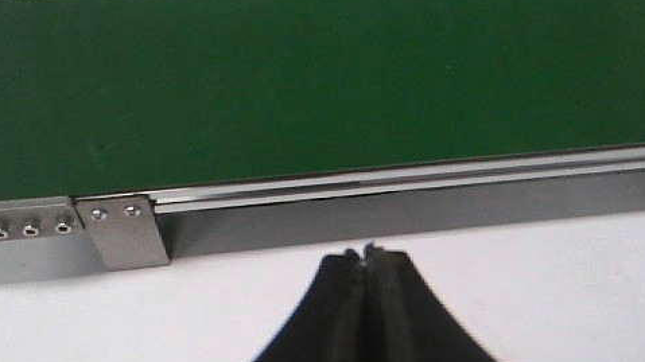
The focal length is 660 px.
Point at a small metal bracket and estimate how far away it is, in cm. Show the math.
Location: (121, 228)
Endpoints: (93, 240), (155, 220)
Span in the image = sqrt((155 - 93)**2 + (240 - 220)**2) = 65 px
Actual span ~ 3.5 cm
Depth = focal length * actual span / span in the image = 660 * 3.5 / 65 = 35.5 cm
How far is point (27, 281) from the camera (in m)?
0.364
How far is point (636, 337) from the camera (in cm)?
36.6
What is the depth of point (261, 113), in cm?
35.6
